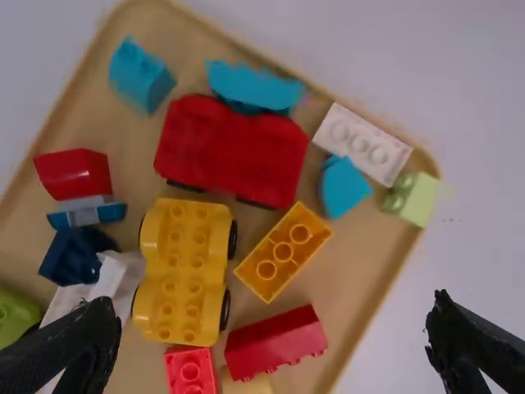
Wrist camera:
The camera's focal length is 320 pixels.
1. Planning a pinch grasp on the orange-yellow brick at (283, 252): how wide is it (centimetres)? A rough figure will do.
about 3 cm
2. distance from the white brick at (362, 144) to the orange-yellow brick at (283, 252) (centimetres)? A rough figure will do.
about 9 cm
3. From end to end, how long is the orange-yellow brick at (283, 252) (centimetres)? A rough figure will do.
about 7 cm
